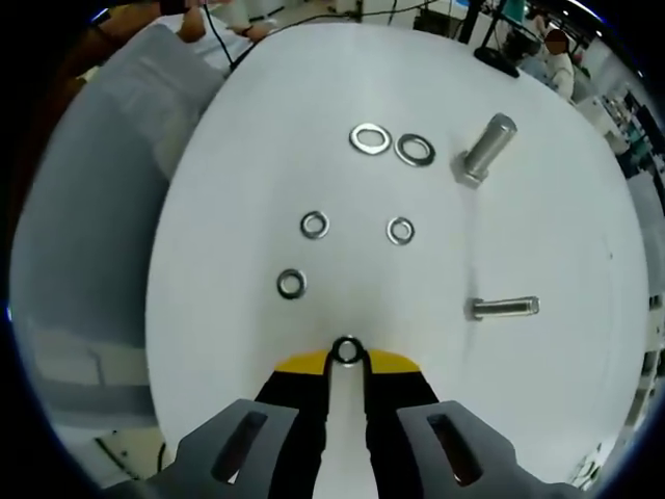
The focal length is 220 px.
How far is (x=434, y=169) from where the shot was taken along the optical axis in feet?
0.510

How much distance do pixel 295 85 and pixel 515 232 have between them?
10.33 inches

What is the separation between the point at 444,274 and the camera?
0.135 m

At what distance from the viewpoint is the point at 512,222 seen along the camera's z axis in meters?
0.144

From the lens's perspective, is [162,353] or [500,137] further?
[162,353]

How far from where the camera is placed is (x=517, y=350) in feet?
0.389

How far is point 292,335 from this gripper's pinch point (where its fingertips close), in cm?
3.5

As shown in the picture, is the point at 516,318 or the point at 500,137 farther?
the point at 516,318

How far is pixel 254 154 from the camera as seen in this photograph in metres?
0.163

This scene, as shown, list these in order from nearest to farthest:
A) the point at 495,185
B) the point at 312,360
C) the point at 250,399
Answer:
the point at 312,360, the point at 250,399, the point at 495,185

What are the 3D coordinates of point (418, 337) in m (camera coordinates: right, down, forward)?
(0.050, 0.053, 0.126)

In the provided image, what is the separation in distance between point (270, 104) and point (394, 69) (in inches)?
6.29

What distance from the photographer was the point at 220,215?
5.91 inches

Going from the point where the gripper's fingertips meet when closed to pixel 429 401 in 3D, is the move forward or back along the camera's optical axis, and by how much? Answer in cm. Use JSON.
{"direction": "back", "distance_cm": 6.1}

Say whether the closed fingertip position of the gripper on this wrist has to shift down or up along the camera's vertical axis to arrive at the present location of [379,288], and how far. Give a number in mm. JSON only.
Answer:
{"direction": "up", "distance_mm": 40}

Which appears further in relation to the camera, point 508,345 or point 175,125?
point 175,125

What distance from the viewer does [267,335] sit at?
128 mm

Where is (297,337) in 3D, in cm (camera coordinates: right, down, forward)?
(-2.6, 5.1, 12.8)

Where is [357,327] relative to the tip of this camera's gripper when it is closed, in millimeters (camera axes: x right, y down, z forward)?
(7, -17, 3)

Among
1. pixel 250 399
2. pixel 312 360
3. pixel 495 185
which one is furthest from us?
pixel 495 185

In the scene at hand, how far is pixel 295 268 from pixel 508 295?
15.9 cm

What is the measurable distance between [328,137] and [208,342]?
0.183m

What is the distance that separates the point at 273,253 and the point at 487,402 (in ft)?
0.642

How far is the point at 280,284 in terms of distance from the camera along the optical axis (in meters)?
0.136

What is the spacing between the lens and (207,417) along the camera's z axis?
0.365ft

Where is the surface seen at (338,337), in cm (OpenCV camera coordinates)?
(-0.1, 5.1, 12.8)

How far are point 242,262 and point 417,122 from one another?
0.190m
